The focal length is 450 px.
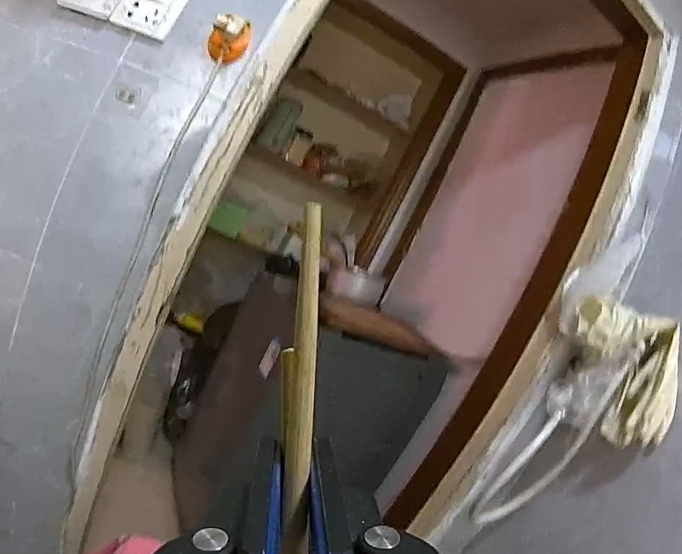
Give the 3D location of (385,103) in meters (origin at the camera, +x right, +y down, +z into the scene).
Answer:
(0.211, -0.787, 1.929)

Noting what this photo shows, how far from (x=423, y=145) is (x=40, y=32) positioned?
5.623 feet

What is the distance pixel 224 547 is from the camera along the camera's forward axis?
0.222 ft

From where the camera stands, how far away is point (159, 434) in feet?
5.147

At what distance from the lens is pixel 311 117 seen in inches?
76.21

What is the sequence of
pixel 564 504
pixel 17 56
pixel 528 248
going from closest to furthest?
pixel 17 56
pixel 564 504
pixel 528 248

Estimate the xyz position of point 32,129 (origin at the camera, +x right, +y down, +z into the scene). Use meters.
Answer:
(-0.395, -0.212, 0.468)

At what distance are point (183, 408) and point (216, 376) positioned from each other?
252mm

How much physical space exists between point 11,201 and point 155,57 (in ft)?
0.892

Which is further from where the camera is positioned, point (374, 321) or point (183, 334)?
point (183, 334)

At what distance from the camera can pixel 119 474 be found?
1.358 metres

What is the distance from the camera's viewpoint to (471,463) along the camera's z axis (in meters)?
0.866

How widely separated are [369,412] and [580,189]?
0.795 metres

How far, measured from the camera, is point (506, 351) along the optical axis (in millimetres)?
921

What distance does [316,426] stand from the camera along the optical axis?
1.143 meters

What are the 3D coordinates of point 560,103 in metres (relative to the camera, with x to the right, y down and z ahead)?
(0.757, -0.611, 1.328)

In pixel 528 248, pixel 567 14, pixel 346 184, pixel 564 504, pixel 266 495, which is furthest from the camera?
pixel 346 184

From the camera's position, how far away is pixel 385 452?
1.249 meters

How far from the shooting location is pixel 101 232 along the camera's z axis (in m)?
0.534

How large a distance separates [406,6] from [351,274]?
4.322 ft

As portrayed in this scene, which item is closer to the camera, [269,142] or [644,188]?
[644,188]

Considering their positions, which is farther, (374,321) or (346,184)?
(346,184)

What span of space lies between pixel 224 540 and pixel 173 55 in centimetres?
59.3
